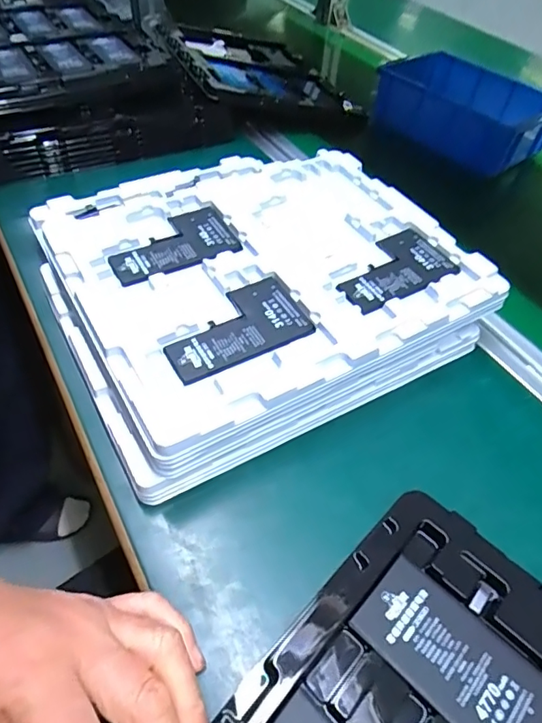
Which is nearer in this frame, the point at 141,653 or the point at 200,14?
the point at 141,653

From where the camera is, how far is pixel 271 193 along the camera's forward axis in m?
0.421

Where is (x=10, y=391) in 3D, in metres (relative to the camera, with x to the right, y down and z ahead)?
(-0.406, 0.047, 0.765)

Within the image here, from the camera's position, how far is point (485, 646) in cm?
25.1

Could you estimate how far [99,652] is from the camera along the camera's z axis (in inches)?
8.11

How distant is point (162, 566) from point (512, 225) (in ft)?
1.806

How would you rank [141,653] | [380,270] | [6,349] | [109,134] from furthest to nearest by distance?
[6,349], [109,134], [380,270], [141,653]

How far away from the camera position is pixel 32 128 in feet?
1.597

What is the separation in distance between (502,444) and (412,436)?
0.205ft

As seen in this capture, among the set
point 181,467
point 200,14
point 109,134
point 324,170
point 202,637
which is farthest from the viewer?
point 200,14

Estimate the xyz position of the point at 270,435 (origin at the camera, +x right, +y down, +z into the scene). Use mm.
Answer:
(-1, 47, 313)

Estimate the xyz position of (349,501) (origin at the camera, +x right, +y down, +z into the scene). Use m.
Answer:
(0.048, 0.087, 0.305)

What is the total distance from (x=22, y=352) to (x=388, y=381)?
0.597 m

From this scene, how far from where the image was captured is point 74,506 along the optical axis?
1000 mm

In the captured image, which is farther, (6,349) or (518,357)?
(6,349)

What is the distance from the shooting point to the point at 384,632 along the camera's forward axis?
0.252m

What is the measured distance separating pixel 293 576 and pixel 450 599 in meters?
0.085

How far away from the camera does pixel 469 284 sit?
1.180 feet

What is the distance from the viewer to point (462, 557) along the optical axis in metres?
0.275

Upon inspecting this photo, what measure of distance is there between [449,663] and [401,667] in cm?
2.4

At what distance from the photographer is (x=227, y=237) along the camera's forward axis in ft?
1.252

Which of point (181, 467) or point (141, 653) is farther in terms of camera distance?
point (181, 467)

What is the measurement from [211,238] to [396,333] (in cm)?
15.9
